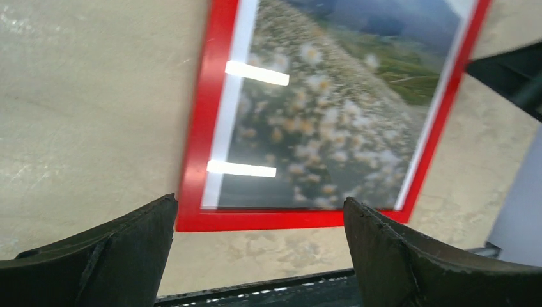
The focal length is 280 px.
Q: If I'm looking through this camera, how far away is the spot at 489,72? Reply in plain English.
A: From the viewpoint of this photo, the spot at 489,72 is 29.1 cm away.
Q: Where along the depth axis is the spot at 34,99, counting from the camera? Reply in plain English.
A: Looking through the camera, the spot at 34,99 is about 19.1 cm away.
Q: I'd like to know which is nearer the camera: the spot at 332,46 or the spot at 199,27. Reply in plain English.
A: Between the spot at 332,46 and the spot at 199,27, the one that comes first in depth is the spot at 199,27.
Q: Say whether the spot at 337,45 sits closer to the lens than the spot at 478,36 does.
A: Yes
